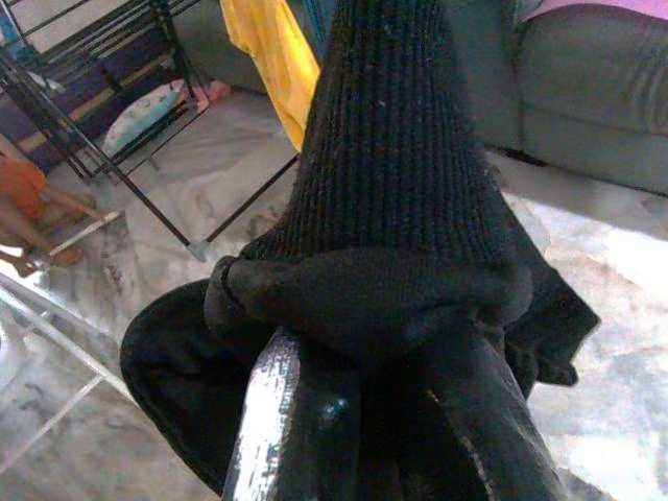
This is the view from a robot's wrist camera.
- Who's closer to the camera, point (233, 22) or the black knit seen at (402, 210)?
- The black knit seen at (402, 210)
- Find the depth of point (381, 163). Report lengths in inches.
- 2.5 in
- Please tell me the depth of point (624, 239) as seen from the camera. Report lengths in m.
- 0.972 m
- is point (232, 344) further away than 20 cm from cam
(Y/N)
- N
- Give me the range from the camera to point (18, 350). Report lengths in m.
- 0.710 m
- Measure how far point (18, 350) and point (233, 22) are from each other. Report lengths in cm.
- 68.5 cm
